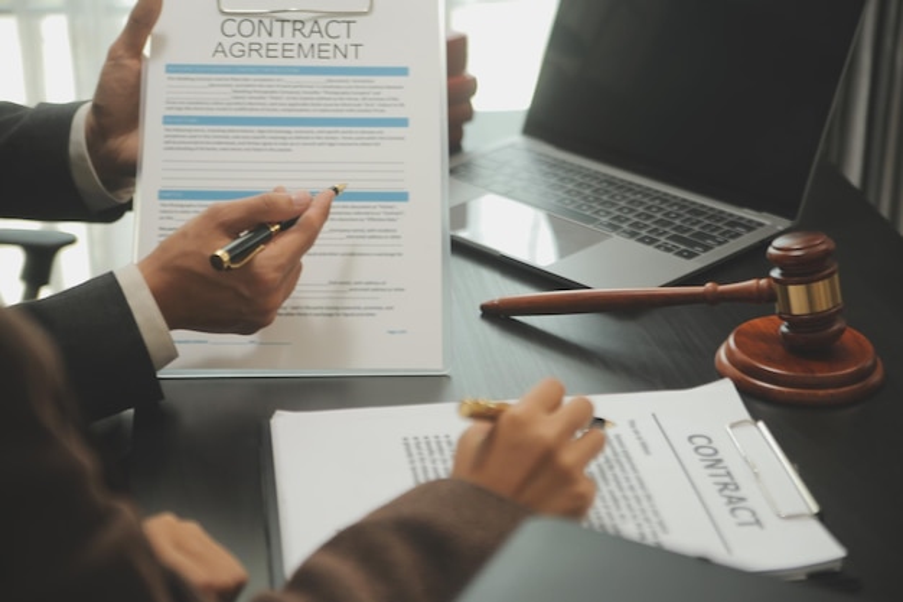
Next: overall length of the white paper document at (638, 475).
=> 288 mm
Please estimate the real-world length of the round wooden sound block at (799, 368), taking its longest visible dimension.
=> 100 mm
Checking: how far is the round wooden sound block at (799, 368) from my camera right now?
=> 1093 mm
